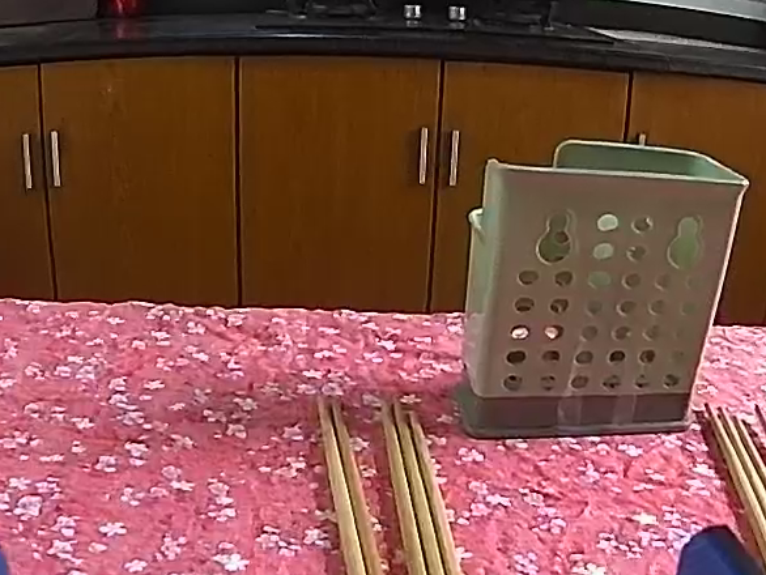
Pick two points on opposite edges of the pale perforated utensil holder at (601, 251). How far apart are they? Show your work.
True size ≈ 15.6 cm
Edges: (593, 432), (612, 144)
Size in the image = √((612 - 593)² + (432 - 144)²) = 289 px
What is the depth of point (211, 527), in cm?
33.4
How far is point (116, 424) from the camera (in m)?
0.411
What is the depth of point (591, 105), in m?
1.481
